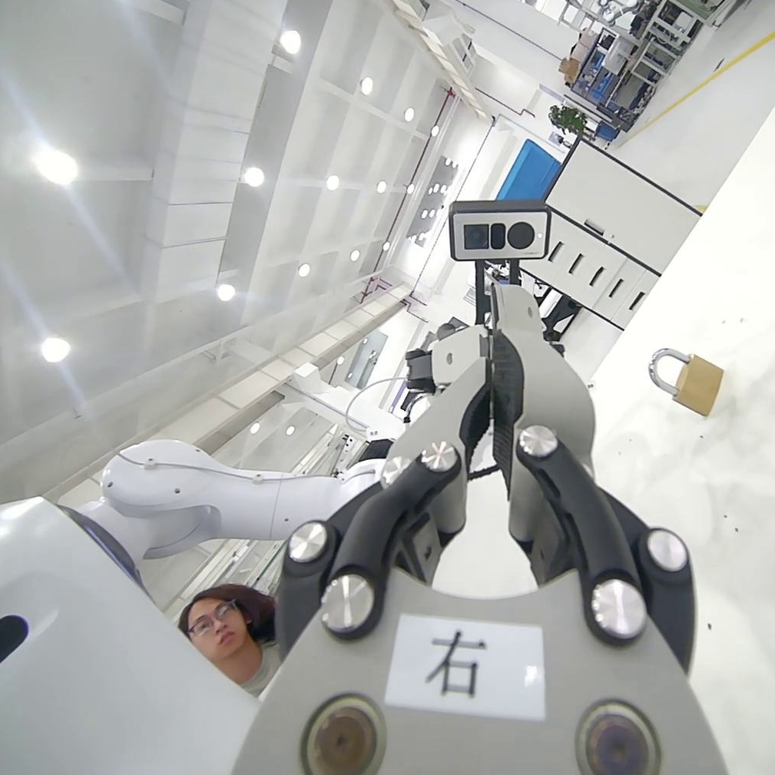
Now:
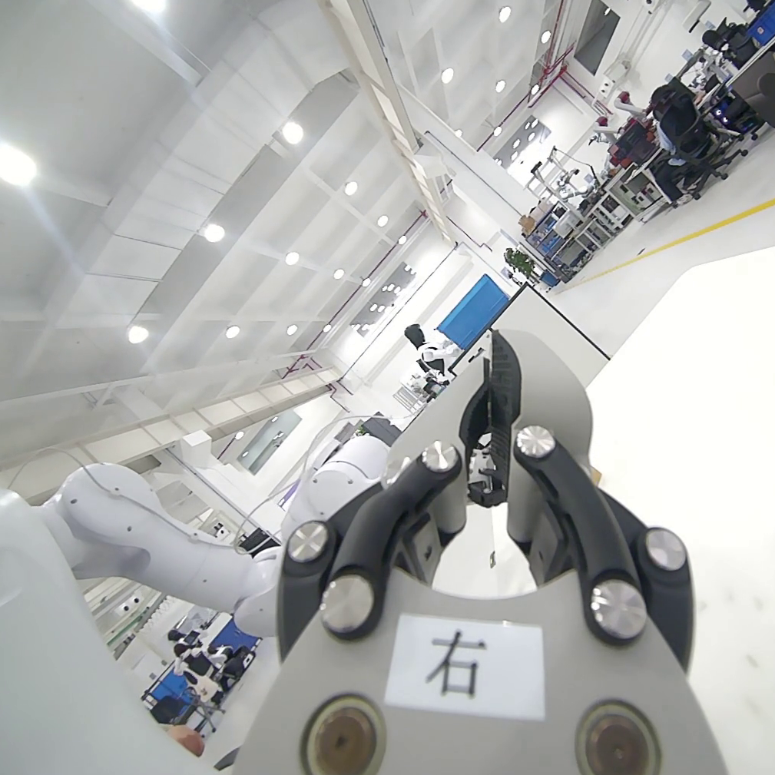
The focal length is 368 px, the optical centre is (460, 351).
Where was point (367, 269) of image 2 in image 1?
[408, 174]
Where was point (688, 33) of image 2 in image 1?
out of view
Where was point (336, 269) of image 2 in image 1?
[377, 183]
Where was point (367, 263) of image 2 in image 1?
[406, 168]
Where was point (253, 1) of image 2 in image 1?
out of view
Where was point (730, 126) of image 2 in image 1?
out of view
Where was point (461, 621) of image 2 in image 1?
on the gripper
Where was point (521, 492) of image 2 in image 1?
on the gripper
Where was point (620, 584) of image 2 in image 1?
on the gripper
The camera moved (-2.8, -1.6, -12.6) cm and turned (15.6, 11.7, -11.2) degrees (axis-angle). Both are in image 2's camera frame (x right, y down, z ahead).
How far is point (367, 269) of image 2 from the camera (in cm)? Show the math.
In image 1: (408, 174)
Lens distortion: small
Without the rotation = (408, 174) rotated by (-15.6, -11.7, 11.2) degrees = (361, 268)
Parallax in x = 361 − 367 = -6 px, too small to triangulate
Depth by eye ≈ 700.7 cm
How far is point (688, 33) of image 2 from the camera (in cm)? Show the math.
In image 1: out of view, so can't triangulate
Depth by eye ≈ 484.5 cm
